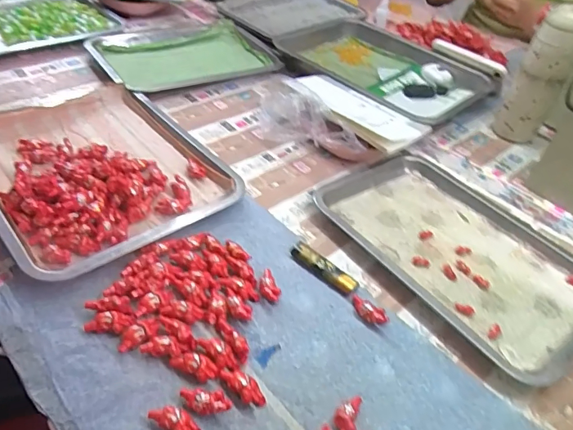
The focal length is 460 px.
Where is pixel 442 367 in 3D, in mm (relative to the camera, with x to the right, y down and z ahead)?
(145, 142, 440)

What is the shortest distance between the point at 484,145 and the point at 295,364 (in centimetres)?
51.7

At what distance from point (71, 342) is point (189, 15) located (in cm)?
81.3

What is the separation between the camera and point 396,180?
2.129ft

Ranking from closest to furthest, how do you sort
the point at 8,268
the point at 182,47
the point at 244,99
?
the point at 8,268 < the point at 244,99 < the point at 182,47

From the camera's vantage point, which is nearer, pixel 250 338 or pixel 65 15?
pixel 250 338

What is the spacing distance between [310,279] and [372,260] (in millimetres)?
81

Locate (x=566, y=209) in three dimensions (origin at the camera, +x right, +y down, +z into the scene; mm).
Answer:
(393, -8, 672)

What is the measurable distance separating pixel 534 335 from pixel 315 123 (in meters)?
0.352

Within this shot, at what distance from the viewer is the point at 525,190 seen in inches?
26.79

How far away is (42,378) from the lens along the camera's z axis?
37.1 centimetres

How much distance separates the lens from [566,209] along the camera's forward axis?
26.45 inches

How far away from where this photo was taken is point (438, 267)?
0.532 metres

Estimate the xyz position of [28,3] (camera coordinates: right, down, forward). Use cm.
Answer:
(-50.9, -41.6, 87.2)

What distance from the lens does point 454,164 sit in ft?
2.295

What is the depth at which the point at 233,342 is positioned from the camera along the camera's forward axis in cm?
40.5

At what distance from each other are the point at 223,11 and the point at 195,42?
183 mm

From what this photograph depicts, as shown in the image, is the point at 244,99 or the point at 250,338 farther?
the point at 244,99

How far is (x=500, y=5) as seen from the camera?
3.249 feet

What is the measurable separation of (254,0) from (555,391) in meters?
0.951

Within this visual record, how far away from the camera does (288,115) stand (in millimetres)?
643

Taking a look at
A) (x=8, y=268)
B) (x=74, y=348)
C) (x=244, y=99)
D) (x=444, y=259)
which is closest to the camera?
(x=74, y=348)

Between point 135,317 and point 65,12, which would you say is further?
point 65,12
